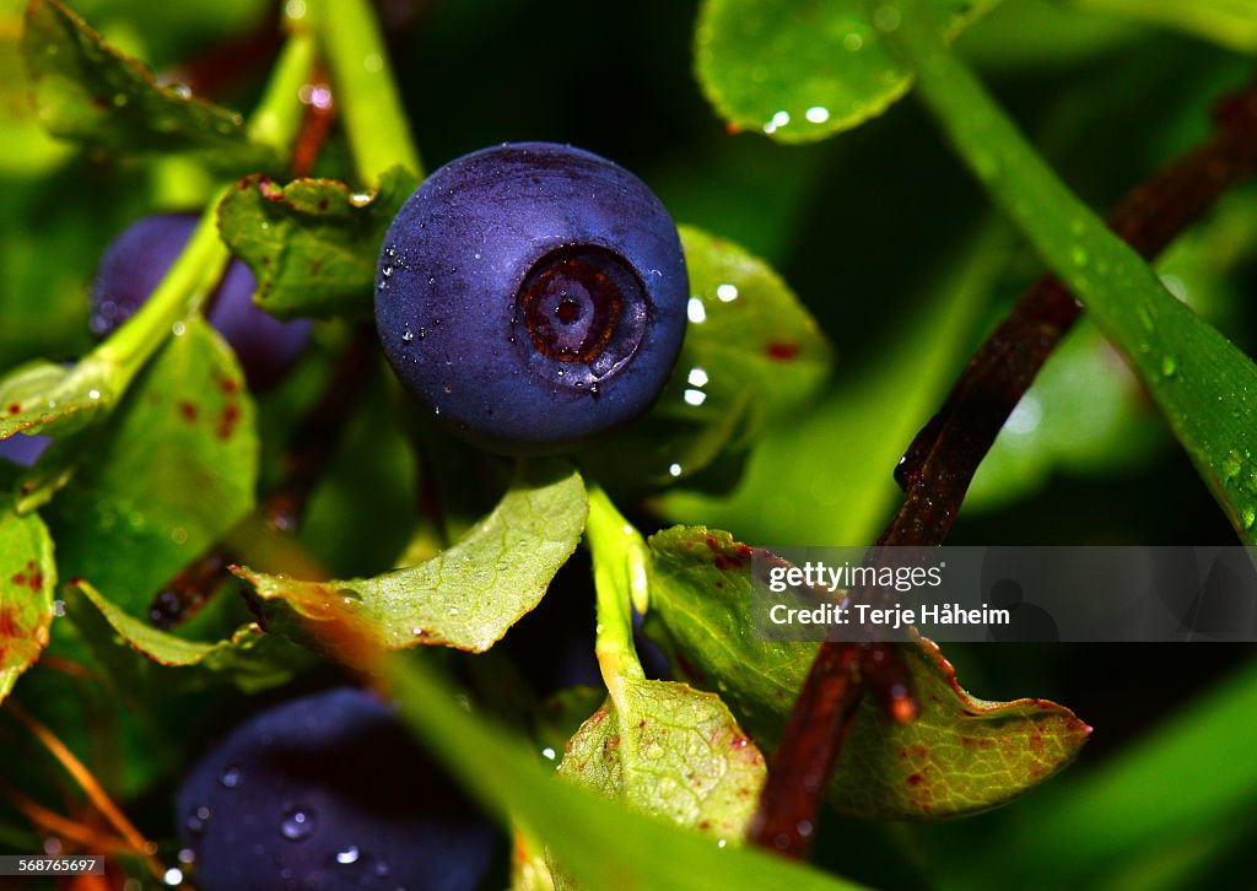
Input: I want to know how far the blueberry at (532,296) is from the camera. Use a full sentence.
Output: The distance between the lens and the blueberry at (532,296) is 4.9 cm.
Input: Work out how far the green stem at (205,235) is from the camera's viewpoint. Use a full sentence.
Output: In this image, the depth of the green stem at (205,235) is roughly 5.8 cm.
